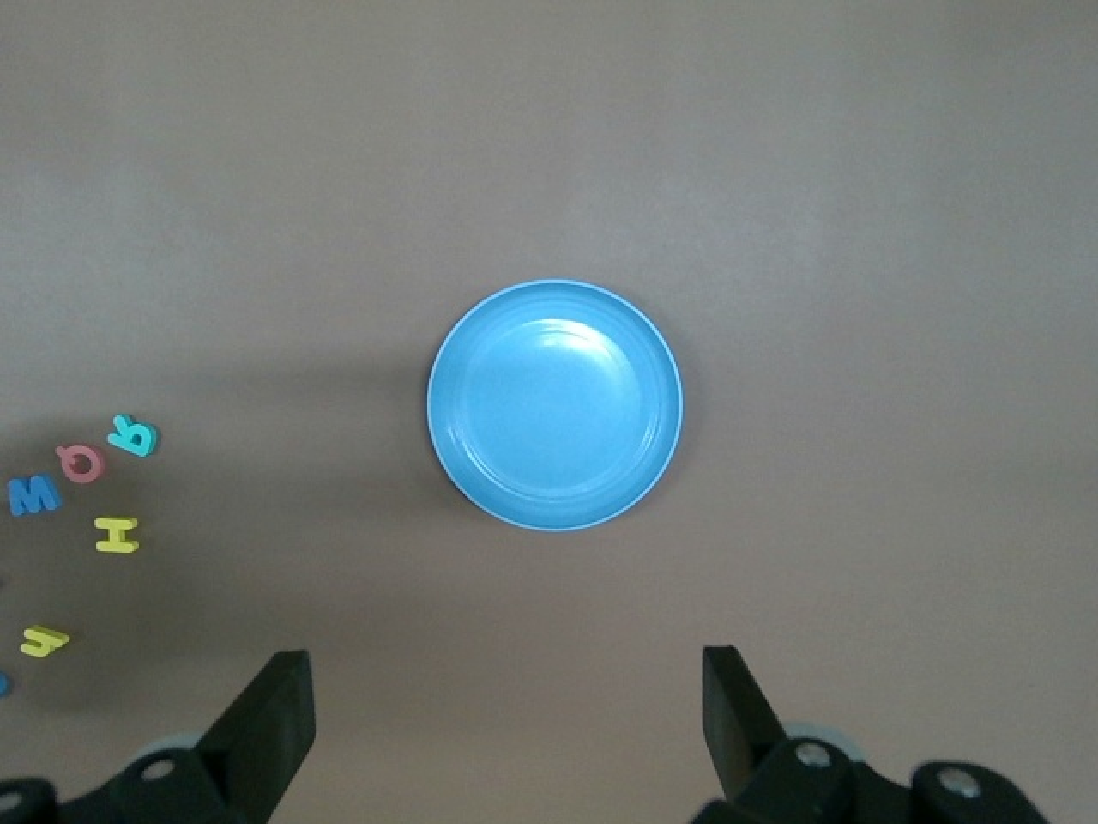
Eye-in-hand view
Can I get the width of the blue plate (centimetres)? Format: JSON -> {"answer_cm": 19.9}
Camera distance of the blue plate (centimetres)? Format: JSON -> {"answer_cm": 53.1}
